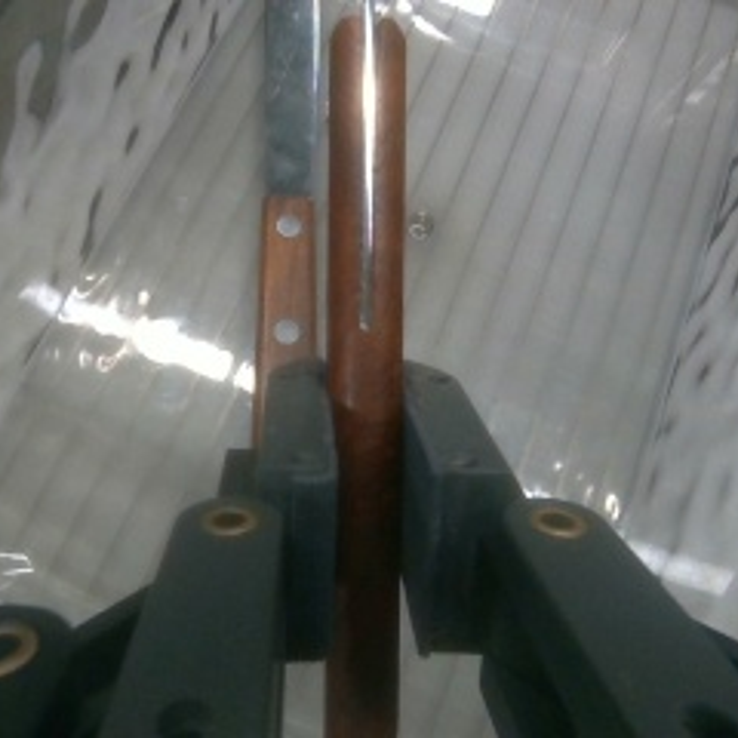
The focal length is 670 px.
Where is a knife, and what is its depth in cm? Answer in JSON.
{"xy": [287, 281], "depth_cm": 15.0}
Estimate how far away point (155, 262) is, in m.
0.17
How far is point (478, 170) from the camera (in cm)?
18.8
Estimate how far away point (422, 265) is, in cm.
17.9
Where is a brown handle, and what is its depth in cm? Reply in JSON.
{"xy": [364, 379], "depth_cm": 8.9}
